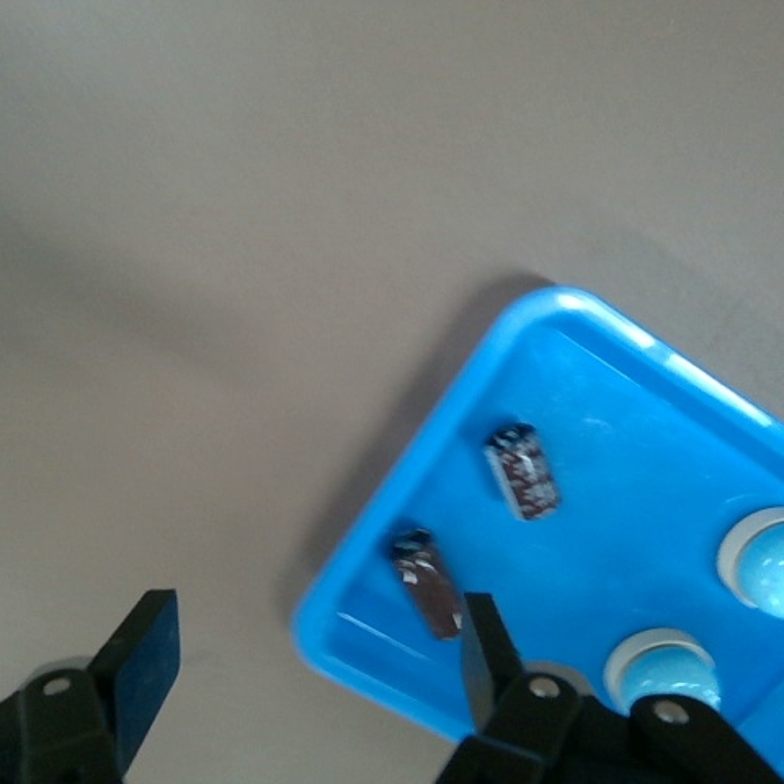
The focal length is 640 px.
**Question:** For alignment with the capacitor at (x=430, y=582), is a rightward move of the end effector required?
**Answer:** Yep

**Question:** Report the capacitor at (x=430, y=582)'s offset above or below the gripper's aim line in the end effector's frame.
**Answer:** 2.3 inches down

